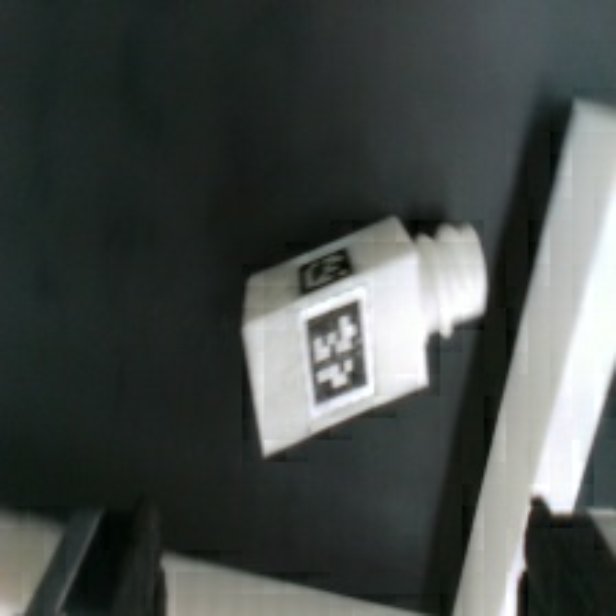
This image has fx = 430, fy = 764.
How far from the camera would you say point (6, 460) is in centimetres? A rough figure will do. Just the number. 18
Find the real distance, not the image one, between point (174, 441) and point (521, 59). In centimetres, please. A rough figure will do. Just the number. 17
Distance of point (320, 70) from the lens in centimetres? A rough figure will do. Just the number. 17
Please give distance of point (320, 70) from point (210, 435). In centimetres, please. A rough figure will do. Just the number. 10
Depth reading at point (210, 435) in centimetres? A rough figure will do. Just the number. 19
